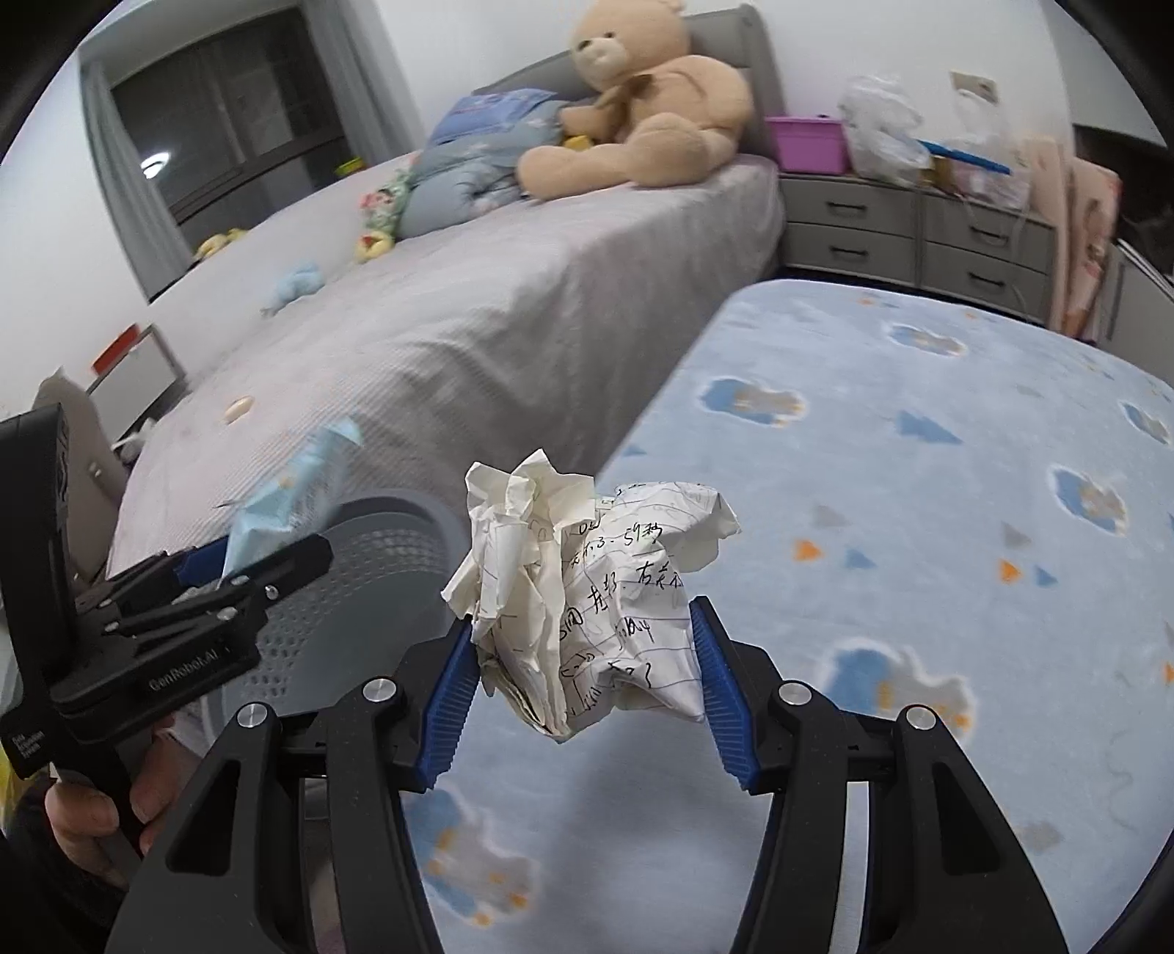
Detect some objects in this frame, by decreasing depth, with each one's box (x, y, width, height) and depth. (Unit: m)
- light blue plush toy: [265, 263, 60, 52], 1.308 m
- pink storage box: [766, 117, 83, 58], 0.917 m
- bed: [110, 7, 674, 565], 0.534 m
- gray plastic basket: [204, 490, 265, 245], 0.382 m

